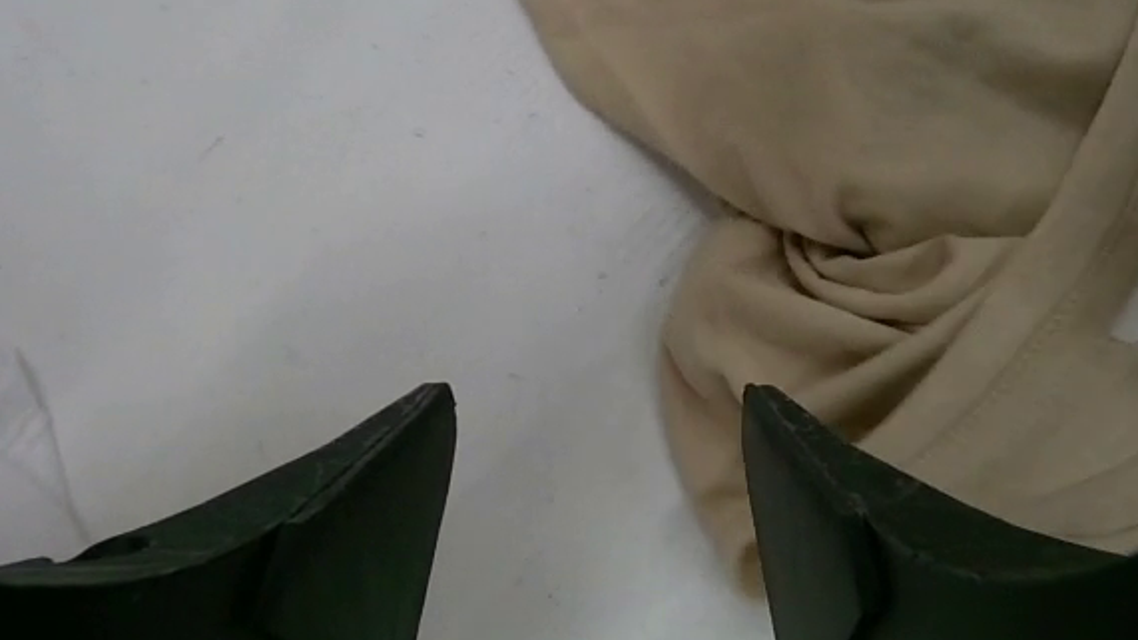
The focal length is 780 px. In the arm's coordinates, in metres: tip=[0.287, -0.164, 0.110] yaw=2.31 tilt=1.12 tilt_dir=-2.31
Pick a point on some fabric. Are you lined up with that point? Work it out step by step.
Fabric: pixel (943, 54)
Going straight down, the gripper lands at: (662, 432)
Gap right in the image ≈ 0.083 m
Gap up in the image ≈ 0.095 m
Image right, in the arm's axes = (cos(yaw), sin(yaw)) = (cos(2.31), sin(2.31)) = (-0.674, 0.739)
Image up, in the arm's axes = (-sin(yaw), cos(yaw)) = (-0.739, -0.674)
Move = gap right × image right + gap up × image up = 0.083 × (-0.674, 0.739) + 0.095 × (-0.739, -0.674) = (-0.126, -0.003) m
New position = tip + move = (0.287, -0.164) + (-0.126, -0.003) = (0.161, -0.167) m
Length of the move = √((-0.126)² + (-0.003)²) = 0.126 m
Lined up (within 0.02 m)? 0.126 ≥ 0.02, so no
